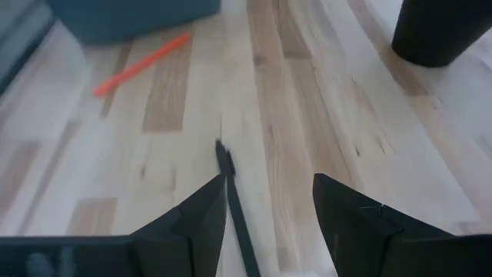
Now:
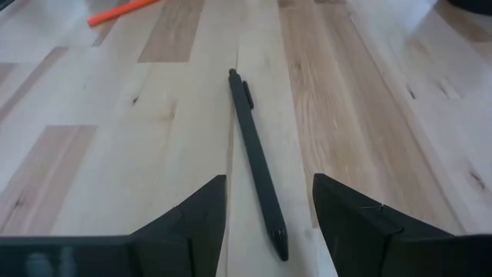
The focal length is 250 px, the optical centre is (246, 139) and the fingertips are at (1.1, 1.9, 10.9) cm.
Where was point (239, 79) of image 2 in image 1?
[223, 150]
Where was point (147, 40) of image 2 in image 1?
[145, 108]
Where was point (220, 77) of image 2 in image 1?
[208, 145]
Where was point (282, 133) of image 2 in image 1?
[257, 195]
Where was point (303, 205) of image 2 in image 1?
[273, 254]
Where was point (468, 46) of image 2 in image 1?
[405, 101]
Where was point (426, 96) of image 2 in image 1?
[368, 153]
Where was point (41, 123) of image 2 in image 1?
[72, 196]
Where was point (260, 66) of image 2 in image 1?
[240, 132]
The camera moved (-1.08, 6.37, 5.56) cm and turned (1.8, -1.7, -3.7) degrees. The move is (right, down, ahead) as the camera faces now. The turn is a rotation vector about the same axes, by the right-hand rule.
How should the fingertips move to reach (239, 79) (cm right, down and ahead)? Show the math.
Same point in image 1: (223, 150)
Lens distortion: small
Without the rotation = (223, 150) rotated by (-1.8, 1.7, 3.7) degrees = (230, 157)
Shift in y = 157 - 79 = 78 px
Pixels from centre = 157 - 139 = 18 px
Depth = (focal length · move down - pixels from centre · move ahead) / shift = (250 · 6.37 - 18 · 5.56) / 78 = (1592.5 - 100.08) / 78 = 1492.42 / 78 = 19.1 cm
Right of the camera = (x - centre x) · depth / focal length = (239 - 246) · 19.1 / 250 = -0.5 cm
Down from the camera = (y - centre y) · depth / focal length = (79 - 139) · 19.1 / 250 = -4.6 cm
From the fingertips = (right, down, depth) - fingertips = (-0.5, -4.6, 19.1) - (1.1, 1.9, 10.9) = (-1.6, -6.5, 8.2) cm
Between the fingers? no
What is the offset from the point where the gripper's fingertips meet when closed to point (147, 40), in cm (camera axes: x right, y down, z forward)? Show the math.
Same point in image 1: (145, 108)
Lens distortion: small
Without the rotation = (145, 108) rotated by (-1.8, 1.7, 3.7) degrees = (156, 110)
Shift in y = 110 - 40 = 70 px
Pixels from centre = 110 - 139 = -29 px
Depth = (focal length · move down - pixels from centre · move ahead) / shift = (250 · 6.37 - (-29) · 5.56) / 70 = (1592.5 - (-161.24)) / 70 = 1753.74 / 70 = 25.1 cm
Right of the camera = (x - centre x) · depth / focal length = (147 - 246) · 25.1 / 250 = -9.9 cm
Down from the camera = (y - centre y) · depth / focal length = (40 - 139) · 25.1 / 250 = -9.9 cm
From the fingertips = (right, down, depth) - fingertips = (-9.9, -9.9, 25.1) - (1.1, 1.9, 10.9) = (-11.0, -11.8, 14.2) cm
Between the fingers? no
